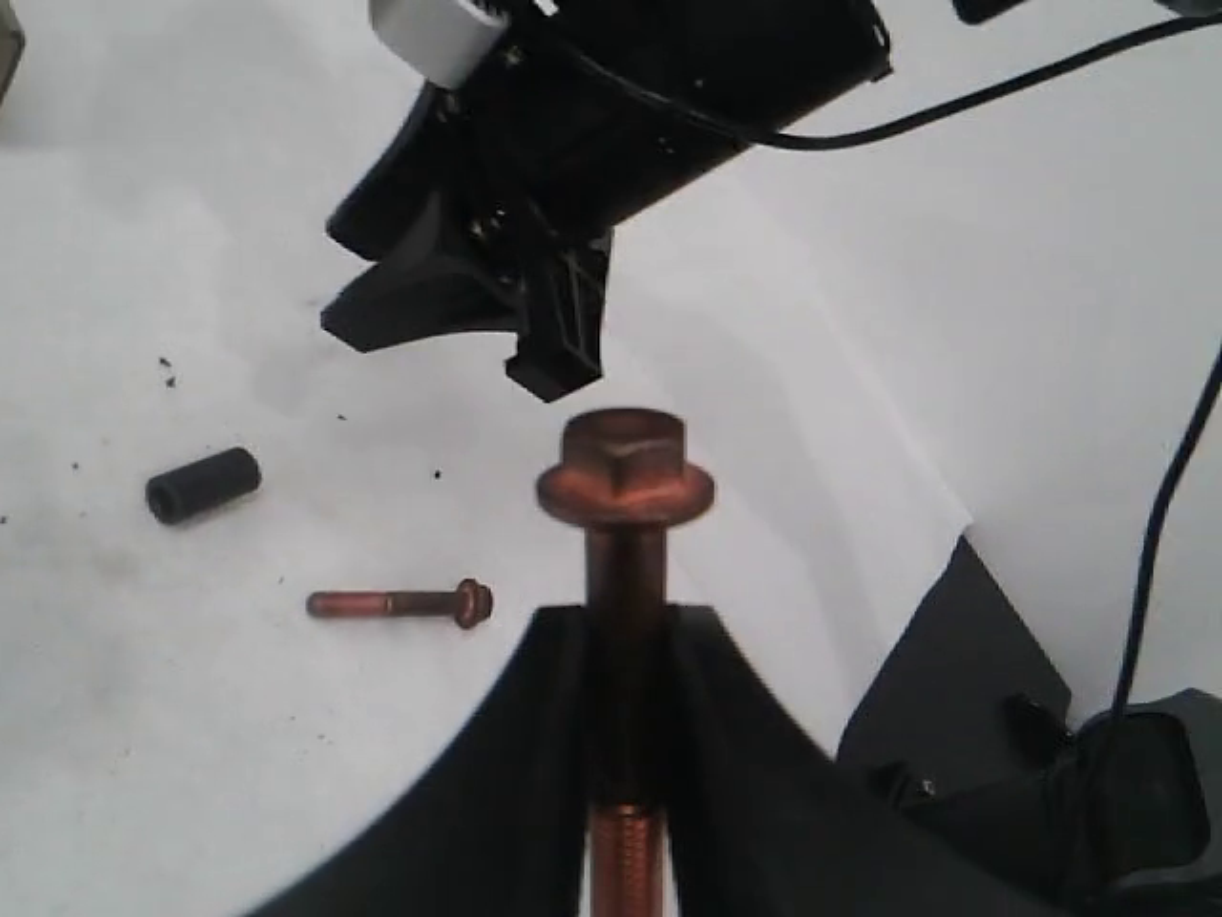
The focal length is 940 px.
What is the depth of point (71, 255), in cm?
35.2
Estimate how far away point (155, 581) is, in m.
0.310
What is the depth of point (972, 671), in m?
0.654
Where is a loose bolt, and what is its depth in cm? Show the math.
Location: (401, 602)
Opposite edges: (306, 604), (493, 604)
Apparent size = 493 - 306 = 187 px
Physical size ~ 7.4 cm
Distance from the camera = focal length * physical size / apparent size = 940 * 7.4 / 187 = 37.2 cm
